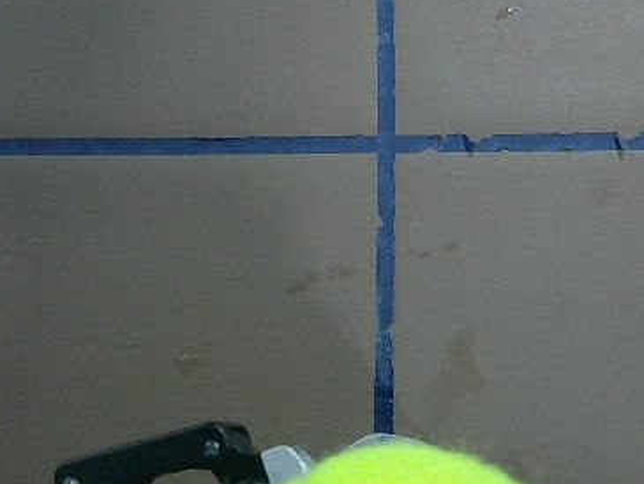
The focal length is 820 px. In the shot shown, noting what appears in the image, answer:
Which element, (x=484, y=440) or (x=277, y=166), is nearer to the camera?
(x=484, y=440)

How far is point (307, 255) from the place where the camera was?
0.456 metres

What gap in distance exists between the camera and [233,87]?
472 millimetres

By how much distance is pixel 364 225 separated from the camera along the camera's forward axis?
17.91 inches

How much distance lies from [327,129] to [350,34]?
0.057 m

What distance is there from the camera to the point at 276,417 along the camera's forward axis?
446 mm

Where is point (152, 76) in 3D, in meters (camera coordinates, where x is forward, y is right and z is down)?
(0.477, -0.098, -0.095)

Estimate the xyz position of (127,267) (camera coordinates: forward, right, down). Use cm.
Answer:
(46.5, -11.0, 1.5)

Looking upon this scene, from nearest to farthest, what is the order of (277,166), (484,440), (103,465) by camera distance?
(103,465)
(484,440)
(277,166)

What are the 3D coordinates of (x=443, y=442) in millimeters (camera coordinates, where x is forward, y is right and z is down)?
(436, 66, 108)

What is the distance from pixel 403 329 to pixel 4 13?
0.300 m

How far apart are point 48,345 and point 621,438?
12.58 inches

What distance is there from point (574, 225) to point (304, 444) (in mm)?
190

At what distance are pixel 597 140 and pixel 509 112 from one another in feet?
0.165

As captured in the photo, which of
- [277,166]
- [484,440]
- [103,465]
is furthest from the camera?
[277,166]

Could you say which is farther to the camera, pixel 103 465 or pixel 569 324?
pixel 569 324

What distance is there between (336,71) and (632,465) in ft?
0.880

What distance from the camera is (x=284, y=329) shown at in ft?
1.482

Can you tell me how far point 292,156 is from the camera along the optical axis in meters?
0.464

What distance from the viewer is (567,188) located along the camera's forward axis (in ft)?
1.466

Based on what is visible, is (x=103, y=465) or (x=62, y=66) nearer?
(x=103, y=465)

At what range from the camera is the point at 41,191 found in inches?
18.70

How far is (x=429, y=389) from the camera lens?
44.0cm
